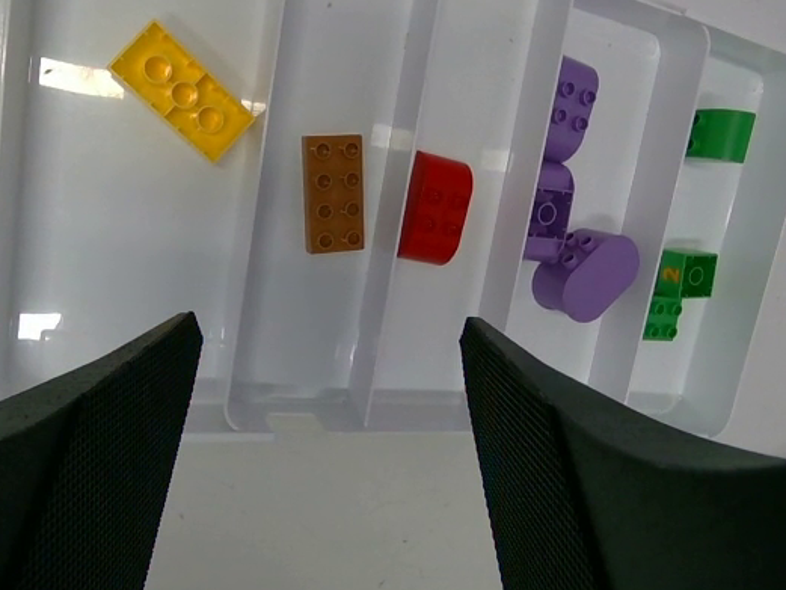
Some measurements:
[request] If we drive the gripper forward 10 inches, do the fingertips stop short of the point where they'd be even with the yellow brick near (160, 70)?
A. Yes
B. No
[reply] B. No
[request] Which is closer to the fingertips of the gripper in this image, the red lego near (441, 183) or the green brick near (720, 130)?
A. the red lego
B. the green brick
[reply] A. the red lego
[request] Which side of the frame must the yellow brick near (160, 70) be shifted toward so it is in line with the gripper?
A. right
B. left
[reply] A. right
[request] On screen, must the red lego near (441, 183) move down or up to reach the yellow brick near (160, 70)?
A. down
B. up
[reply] B. up
